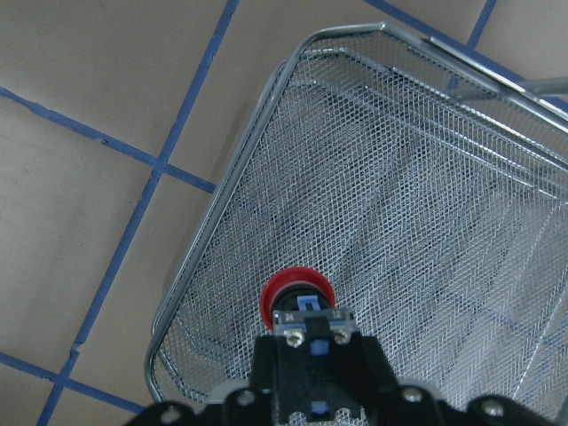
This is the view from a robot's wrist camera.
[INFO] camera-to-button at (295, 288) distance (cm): 20
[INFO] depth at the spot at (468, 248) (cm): 43
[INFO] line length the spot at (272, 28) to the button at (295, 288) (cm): 30
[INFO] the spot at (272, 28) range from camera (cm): 40
